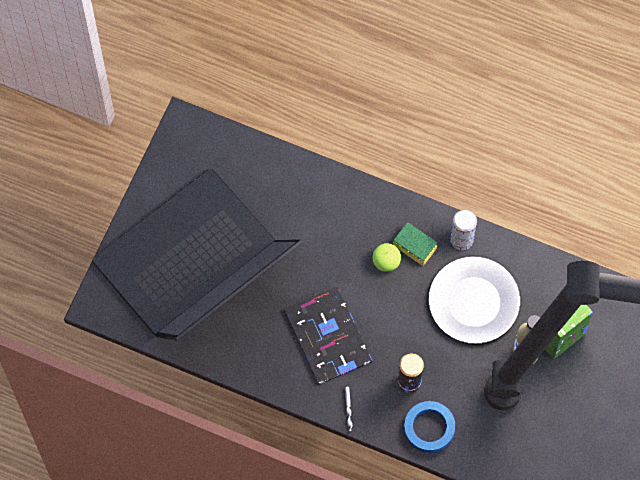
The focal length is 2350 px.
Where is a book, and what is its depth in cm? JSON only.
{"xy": [328, 335], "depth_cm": 533.1}
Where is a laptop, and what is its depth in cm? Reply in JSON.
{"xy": [190, 257], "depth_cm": 539.4}
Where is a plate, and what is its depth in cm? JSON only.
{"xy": [474, 299], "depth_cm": 536.7}
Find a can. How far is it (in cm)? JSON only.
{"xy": [410, 373], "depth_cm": 517.1}
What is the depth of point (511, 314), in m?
5.343
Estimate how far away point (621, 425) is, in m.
5.269
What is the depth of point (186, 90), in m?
6.374
